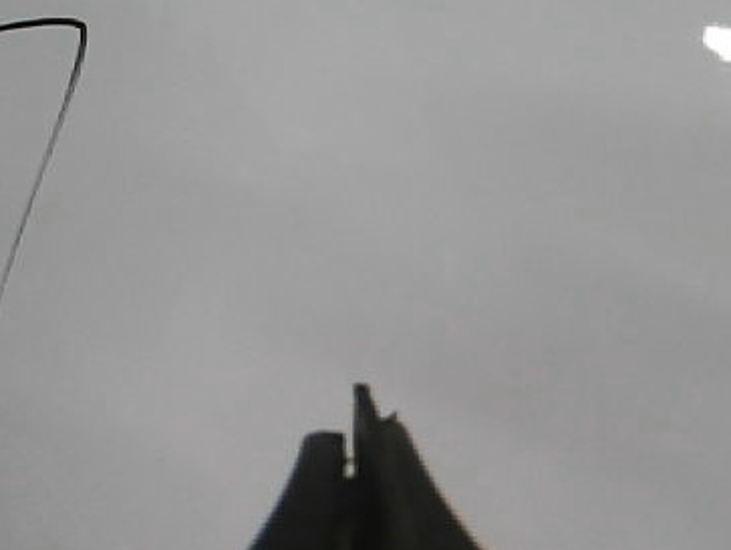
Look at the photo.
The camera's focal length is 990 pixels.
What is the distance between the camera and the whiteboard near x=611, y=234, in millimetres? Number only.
333
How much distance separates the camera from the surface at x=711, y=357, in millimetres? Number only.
327
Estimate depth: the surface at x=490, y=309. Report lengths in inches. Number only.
13.9
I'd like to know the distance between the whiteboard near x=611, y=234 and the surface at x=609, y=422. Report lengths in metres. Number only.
0.064
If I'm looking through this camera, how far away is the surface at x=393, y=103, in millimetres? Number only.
357
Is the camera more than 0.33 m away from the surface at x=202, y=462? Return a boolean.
True
